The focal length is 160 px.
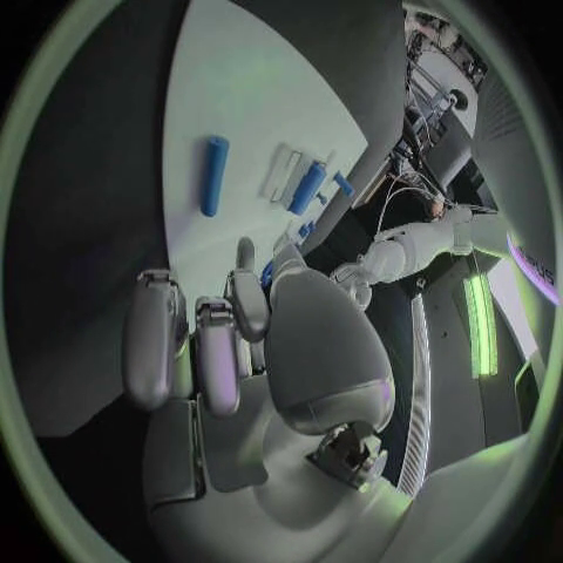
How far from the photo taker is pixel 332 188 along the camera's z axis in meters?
0.314

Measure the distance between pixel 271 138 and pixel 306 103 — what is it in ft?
0.151

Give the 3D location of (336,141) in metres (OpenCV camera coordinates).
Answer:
(0.085, -0.165, 0.191)

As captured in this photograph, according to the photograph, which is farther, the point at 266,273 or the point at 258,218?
the point at 266,273

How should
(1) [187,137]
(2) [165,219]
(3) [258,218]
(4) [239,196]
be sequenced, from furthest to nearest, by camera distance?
(3) [258,218] → (4) [239,196] → (2) [165,219] → (1) [187,137]

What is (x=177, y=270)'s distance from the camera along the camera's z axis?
0.495 feet

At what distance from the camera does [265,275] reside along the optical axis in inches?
15.46

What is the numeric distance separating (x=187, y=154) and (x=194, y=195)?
31 mm

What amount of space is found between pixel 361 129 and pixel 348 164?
0.076 m

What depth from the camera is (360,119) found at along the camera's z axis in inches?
7.27

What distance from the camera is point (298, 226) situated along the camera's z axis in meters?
0.332

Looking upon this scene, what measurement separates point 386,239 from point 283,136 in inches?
14.09

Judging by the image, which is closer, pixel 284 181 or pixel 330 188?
pixel 284 181

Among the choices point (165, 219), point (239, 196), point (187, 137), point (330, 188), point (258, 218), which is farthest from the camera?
point (330, 188)

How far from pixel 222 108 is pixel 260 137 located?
45mm

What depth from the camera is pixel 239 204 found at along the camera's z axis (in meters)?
0.159

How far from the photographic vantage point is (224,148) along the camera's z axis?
0.083 m

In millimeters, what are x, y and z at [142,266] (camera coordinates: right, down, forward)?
(-119, -9, 109)

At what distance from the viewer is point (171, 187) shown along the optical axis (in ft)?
0.291

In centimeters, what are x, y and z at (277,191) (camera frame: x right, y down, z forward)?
(-0.1, -8.0, 16.9)

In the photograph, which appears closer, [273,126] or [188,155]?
[188,155]

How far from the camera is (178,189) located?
3.72 inches

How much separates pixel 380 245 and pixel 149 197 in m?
0.431
